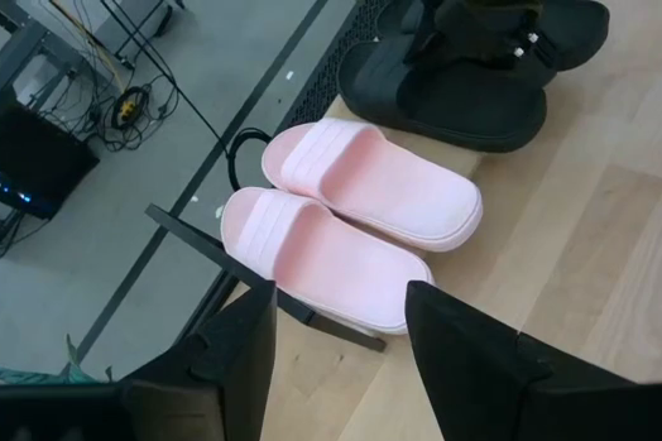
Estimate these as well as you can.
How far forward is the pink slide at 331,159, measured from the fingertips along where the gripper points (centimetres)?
30.8

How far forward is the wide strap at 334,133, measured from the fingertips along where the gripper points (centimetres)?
33.8

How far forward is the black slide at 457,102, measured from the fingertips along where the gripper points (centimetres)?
33.5

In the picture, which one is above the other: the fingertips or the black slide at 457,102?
the black slide at 457,102

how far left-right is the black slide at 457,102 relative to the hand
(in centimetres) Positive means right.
14.0

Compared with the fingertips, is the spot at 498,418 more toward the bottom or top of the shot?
bottom

